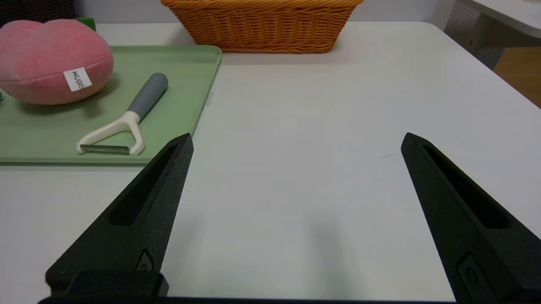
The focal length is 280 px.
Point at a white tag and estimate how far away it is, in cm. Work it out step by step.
Position in the image: (77, 79)
Edges: (67, 82), (87, 74)
Span in the image = √((87 − 67)² + (82 − 74)²) = 22 px
Actual span ≈ 2.2 cm
Distance = focal length × actual span ÷ span in the image = 280 × 2.2 ÷ 22 = 28.0 cm
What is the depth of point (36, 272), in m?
0.186
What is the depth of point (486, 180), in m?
0.243
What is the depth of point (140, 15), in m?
0.577
